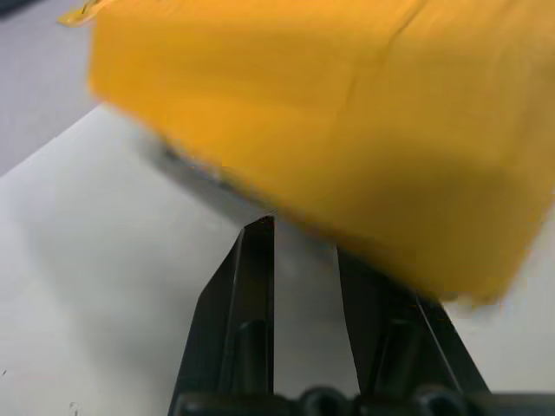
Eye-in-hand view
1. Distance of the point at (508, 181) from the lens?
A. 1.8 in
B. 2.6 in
B. 2.6 in
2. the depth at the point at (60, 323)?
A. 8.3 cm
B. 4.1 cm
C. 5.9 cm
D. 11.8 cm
D. 11.8 cm
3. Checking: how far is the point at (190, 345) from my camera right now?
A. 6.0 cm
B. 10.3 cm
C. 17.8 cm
A. 6.0 cm
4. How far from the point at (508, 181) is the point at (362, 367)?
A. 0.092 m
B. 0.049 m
B. 0.049 m
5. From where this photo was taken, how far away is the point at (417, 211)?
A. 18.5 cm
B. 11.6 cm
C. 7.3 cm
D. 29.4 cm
C. 7.3 cm
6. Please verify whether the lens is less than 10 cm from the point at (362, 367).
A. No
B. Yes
B. Yes
